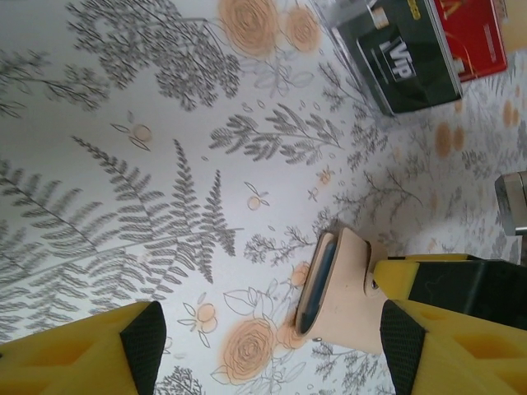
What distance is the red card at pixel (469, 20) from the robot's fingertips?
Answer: 22.9 centimeters
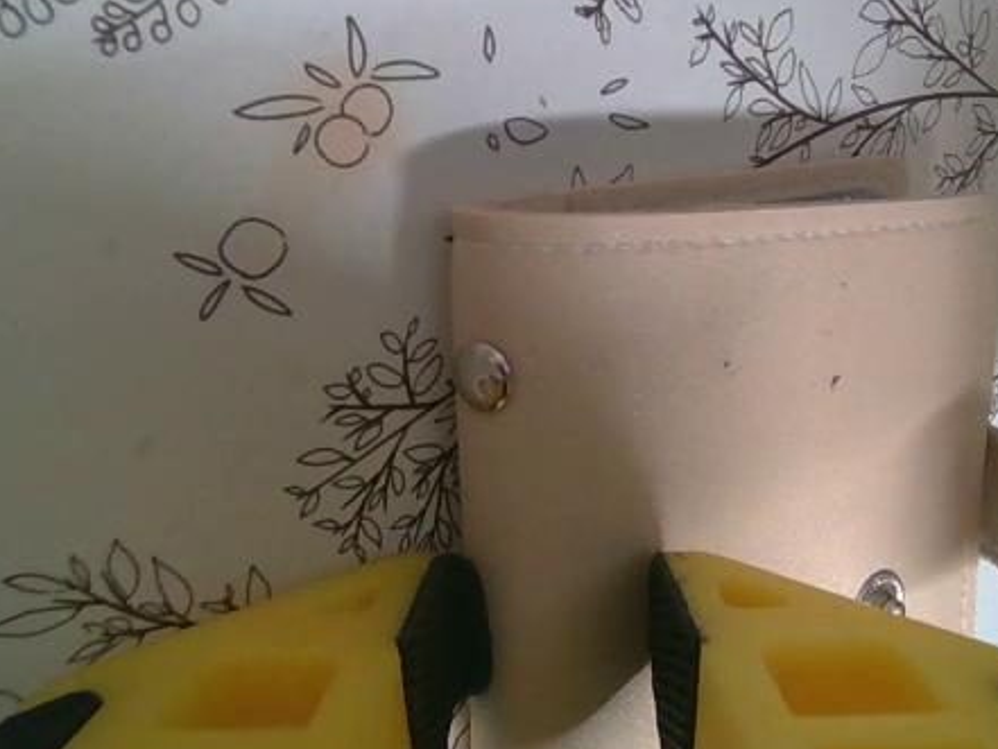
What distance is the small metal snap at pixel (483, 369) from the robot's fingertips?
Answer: 2.7 centimeters
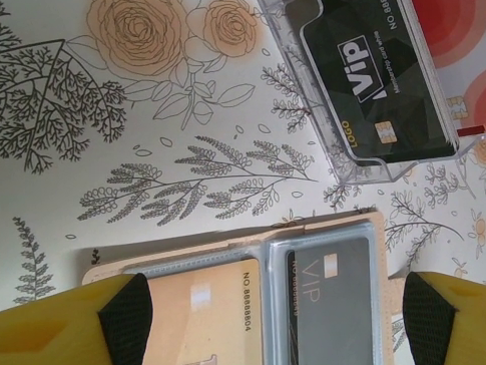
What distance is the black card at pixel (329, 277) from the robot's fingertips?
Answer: 10.4 centimeters
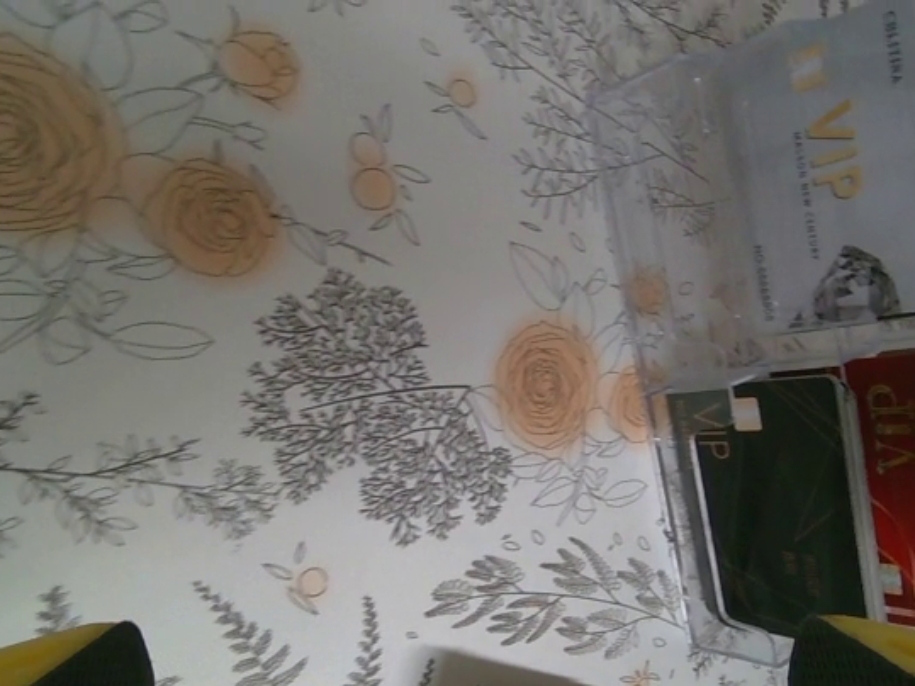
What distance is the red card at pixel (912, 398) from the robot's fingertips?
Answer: 17.3 centimeters
